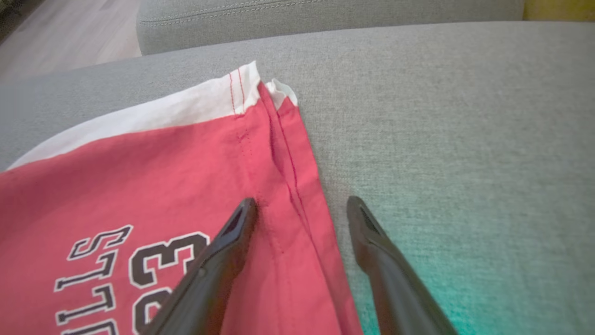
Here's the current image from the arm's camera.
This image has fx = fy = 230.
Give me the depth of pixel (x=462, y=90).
Approx. 12.0 cm
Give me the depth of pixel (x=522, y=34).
Approx. 13.8 cm
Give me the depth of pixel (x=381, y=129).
Approx. 11.5 cm
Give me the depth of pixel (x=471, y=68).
Approx. 12.7 cm
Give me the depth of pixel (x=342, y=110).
Approx. 12.5 cm
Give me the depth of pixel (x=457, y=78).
Approx. 12.4 cm
